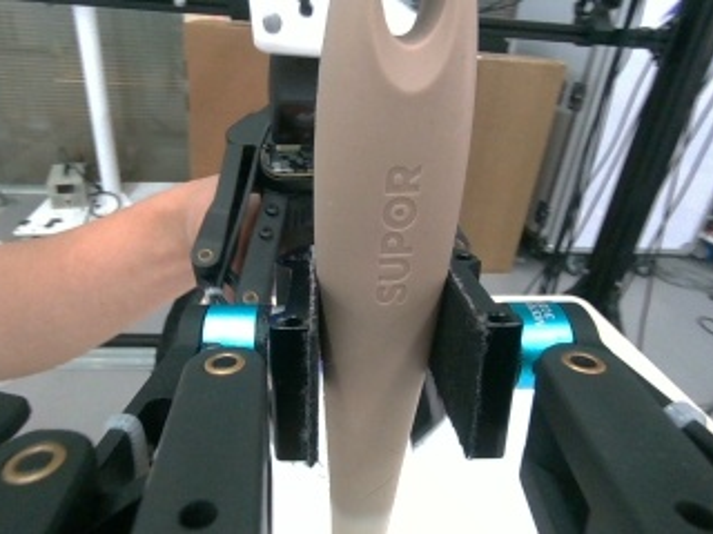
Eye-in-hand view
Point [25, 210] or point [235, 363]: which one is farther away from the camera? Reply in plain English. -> Between point [25, 210] and point [235, 363], the greater distance from the camera belongs to point [25, 210].
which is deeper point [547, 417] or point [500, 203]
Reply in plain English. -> Depth comparison of point [547, 417] and point [500, 203]: the farther is point [500, 203].
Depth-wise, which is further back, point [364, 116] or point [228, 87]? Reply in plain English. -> For point [364, 116] versus point [228, 87], the deeper object is point [228, 87].
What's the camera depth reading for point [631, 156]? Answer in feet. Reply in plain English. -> Point [631, 156] has a depth from the camera of 4.4 feet.
